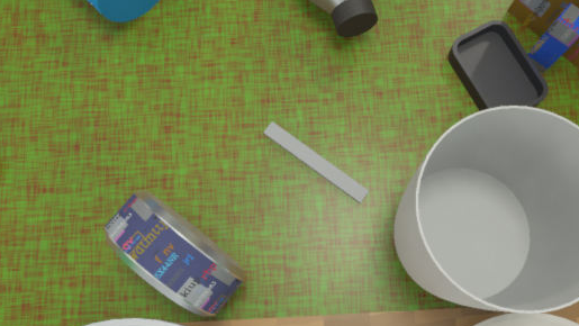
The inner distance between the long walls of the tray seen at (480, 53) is 0.040 m.
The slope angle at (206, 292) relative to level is 54°.
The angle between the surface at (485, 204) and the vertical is 90°.
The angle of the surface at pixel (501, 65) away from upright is 90°.
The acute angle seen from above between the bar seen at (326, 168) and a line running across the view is 37°.
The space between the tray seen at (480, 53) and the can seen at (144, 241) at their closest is 0.201 m.
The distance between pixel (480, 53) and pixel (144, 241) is 0.271 m.
